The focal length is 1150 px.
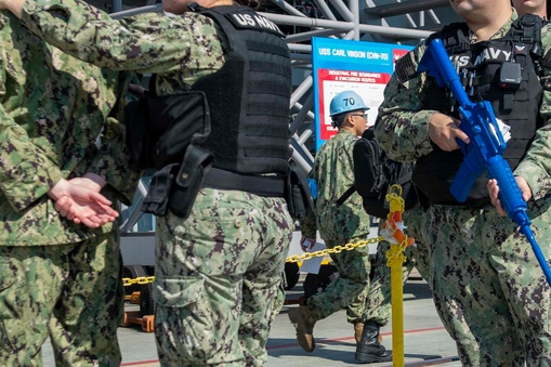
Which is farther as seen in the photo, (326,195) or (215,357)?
(326,195)

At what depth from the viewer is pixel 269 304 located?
12.9ft

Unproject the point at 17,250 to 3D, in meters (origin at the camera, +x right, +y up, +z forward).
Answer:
(-0.83, -0.22, 3.73)

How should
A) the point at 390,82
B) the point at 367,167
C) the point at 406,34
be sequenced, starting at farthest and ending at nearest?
the point at 406,34 → the point at 367,167 → the point at 390,82

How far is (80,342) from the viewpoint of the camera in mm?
3835

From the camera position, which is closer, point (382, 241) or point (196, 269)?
point (196, 269)

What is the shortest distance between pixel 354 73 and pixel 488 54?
7900 mm

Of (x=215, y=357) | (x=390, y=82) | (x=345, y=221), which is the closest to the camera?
(x=215, y=357)

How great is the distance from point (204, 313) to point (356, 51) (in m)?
8.56

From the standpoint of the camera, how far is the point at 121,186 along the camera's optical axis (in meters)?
3.89

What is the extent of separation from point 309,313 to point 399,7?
22.9 feet

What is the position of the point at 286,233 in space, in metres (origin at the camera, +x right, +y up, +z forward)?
(0.04, -0.17, 3.88)

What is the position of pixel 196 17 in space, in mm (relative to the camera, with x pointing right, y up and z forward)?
(-252, 530, 3726)

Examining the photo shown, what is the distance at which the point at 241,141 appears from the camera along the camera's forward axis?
372 cm

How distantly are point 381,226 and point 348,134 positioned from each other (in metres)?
1.53

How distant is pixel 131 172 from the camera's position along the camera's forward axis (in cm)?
391

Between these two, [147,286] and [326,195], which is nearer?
[326,195]

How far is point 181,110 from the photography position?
12.0 ft

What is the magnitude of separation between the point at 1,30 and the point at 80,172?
0.53 metres

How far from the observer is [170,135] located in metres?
3.67

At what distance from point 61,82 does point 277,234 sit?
87 centimetres

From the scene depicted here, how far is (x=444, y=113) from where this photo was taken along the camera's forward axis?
409 centimetres

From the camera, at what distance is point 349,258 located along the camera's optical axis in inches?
313
